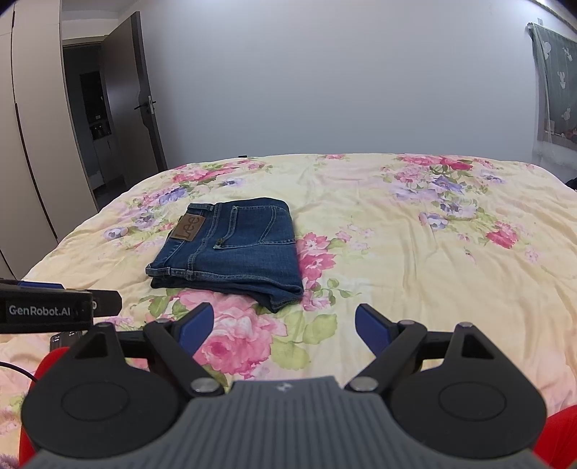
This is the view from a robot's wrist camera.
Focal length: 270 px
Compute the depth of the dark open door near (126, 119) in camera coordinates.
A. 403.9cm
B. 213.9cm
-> B
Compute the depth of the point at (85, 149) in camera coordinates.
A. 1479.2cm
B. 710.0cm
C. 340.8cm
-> C
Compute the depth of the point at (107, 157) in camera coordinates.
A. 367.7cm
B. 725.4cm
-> A
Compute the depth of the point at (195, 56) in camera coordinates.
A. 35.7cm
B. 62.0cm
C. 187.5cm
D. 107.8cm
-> C
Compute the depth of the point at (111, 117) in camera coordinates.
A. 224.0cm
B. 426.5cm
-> A
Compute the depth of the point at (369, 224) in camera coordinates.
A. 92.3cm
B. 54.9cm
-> B
